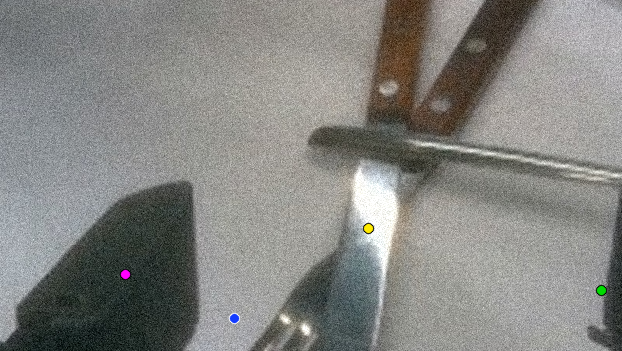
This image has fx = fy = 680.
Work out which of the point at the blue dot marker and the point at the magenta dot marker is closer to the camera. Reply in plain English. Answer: The point at the magenta dot marker, it seems.
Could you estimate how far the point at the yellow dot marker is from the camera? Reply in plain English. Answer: Roughly 186 mm.
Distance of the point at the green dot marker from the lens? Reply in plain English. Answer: Around 169 mm.
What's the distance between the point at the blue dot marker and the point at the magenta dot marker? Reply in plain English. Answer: Approximately 117 mm.
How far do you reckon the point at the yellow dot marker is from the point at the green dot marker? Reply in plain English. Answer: Approximately 63 mm.
